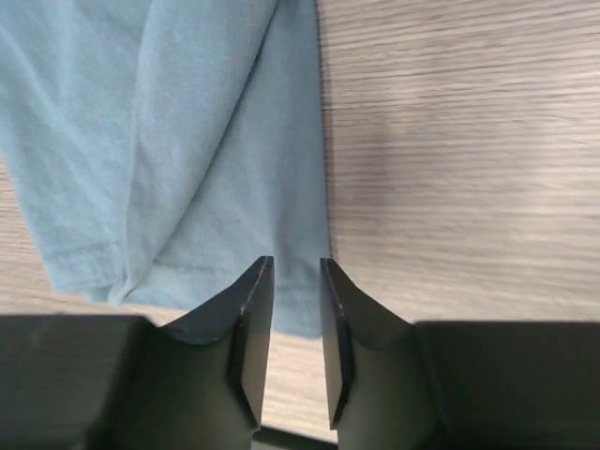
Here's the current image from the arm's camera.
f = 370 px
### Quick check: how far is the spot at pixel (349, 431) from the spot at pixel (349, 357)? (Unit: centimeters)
2.2

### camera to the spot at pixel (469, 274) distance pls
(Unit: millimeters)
154

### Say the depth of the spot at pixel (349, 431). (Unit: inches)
3.1

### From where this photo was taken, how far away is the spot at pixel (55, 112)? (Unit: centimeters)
19.5

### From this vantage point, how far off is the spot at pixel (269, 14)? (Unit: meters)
0.140

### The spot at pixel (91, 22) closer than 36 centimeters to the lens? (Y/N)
Y

